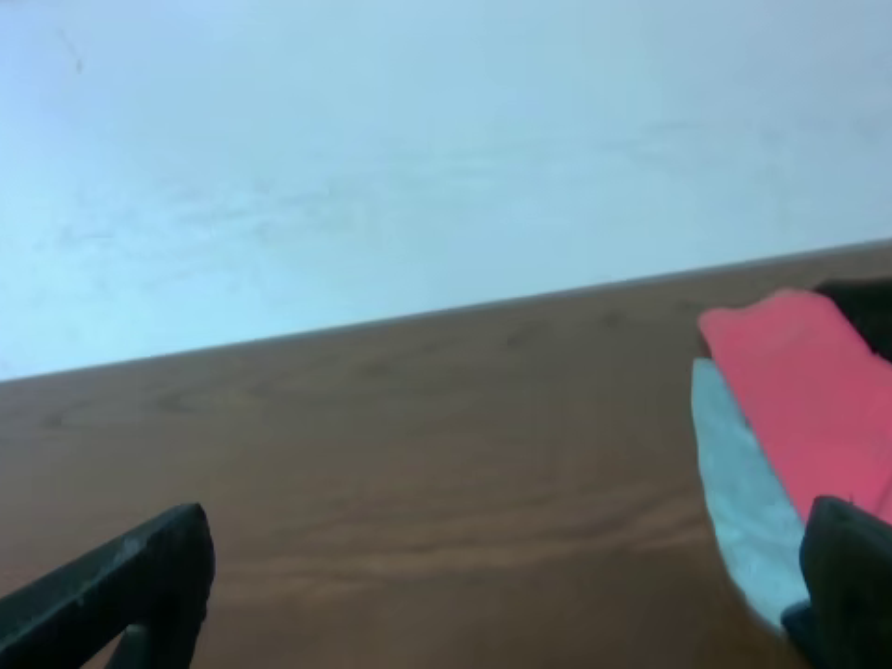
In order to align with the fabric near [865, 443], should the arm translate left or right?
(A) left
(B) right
B
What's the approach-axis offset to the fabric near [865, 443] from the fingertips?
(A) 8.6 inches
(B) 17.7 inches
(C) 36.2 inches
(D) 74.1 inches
A
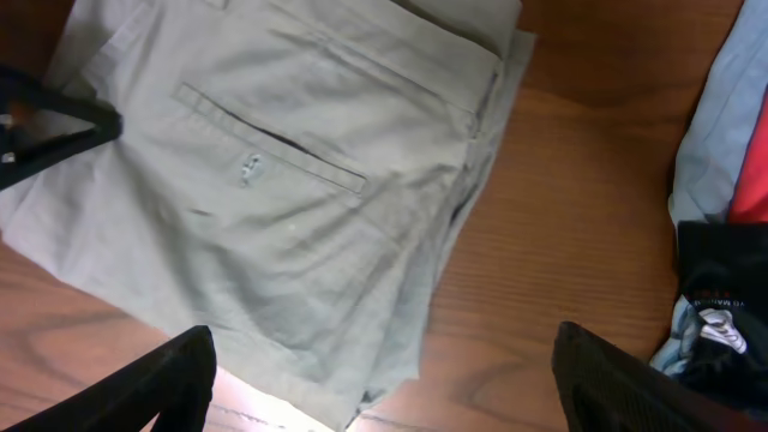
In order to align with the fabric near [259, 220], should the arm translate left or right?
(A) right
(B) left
B
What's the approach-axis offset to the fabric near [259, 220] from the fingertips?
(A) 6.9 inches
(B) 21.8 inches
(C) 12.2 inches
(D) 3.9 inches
A
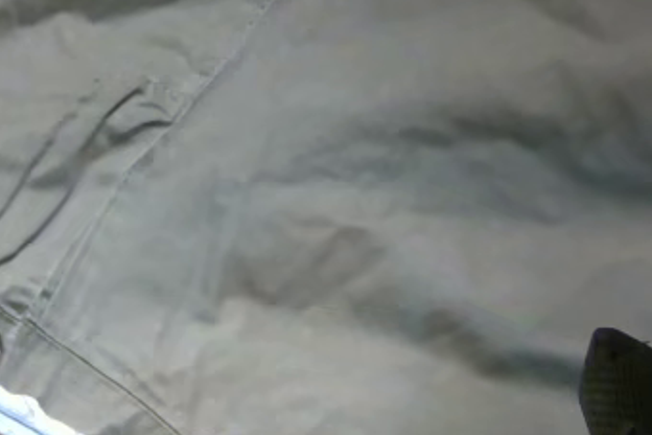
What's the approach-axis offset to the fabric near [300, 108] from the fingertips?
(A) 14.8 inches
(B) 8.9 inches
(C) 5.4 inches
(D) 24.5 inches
C
